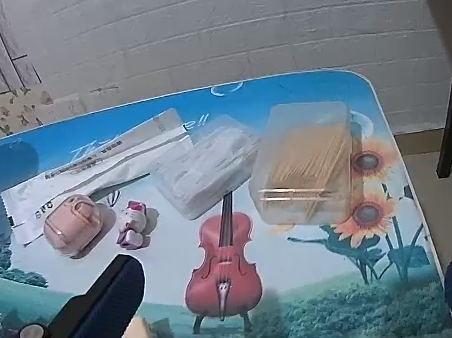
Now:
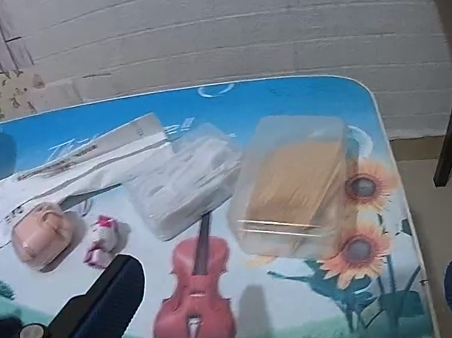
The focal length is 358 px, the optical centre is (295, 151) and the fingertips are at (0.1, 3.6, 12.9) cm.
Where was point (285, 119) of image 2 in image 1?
[294, 106]
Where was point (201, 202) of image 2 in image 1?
[223, 183]
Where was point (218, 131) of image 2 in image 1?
[234, 121]
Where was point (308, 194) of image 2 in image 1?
[319, 168]
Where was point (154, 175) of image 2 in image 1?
[178, 163]
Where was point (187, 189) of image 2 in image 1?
[210, 171]
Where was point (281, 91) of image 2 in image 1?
[287, 85]
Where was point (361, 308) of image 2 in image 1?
[373, 262]
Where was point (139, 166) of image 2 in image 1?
[163, 157]
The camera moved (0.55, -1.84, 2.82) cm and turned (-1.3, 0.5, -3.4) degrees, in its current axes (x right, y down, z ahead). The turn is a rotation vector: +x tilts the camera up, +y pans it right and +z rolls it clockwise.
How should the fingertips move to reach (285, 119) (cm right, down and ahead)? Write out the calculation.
In image 1: (294, 106)
Lens distortion: small
Without the rotation = (294, 106) rotated by (1.3, -0.5, 3.4) degrees = (294, 98)
Disparity in y = 98 − 119 = -21 px
Pixels from centre = 98 − 151 = -53 px
Depth = (focal length × move down − pixels from centre × move ahead) ÷ disparity = (358 × (-1.84) − (-53) × 2.82) ÷ (-21) = (-658.72 − (-149.46)) ÷ (-21) = -509.26 ÷ (-21) = 24.3 cm
Right of the camera = (x − centre x) × depth ÷ focal length = (285 − 295) × 24.3 ÷ 358 = -0.7 cm
Down from the camera = (y − centre y) × depth ÷ focal length = (119 − 151) × 24.3 ÷ 358 = -2.2 cm
From the fingertips = (right, down, depth) − fingertips = (-0.7, -2.2, 24.3) − (0.1, 3.6, 12.9) = (-0.8, -5.8, 11.4) cm
Between the fingers? no
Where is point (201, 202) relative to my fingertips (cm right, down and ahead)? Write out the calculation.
In image 1: (223, 183)
Lens distortion: small
Without the rotation = (223, 183) rotated by (1.3, -0.5, 3.4) degrees = (218, 170)
Disparity in y = 170 − 202 = -32 px
Pixels from centre = 170 − 151 = 19 px
Depth = (focal length × move down − pixels from centre × move ahead) ÷ disparity = (358 × (-1.84) − 19 × 2.82) ÷ (-32) = (-658.72 − 53.58) ÷ (-32) = -712.3 ÷ (-32) = 22.3 cm
Right of the camera ≈ -6.1 cm
Down from the camera ≈ 3.3 cm
From the fingertips = (right, down, depth) − fingertips = (-6.1, 3.3, 22.3) − (0.1, 3.6, 12.9) = (-6.2, -0.3, 9.4) cm
Between the fingers? no
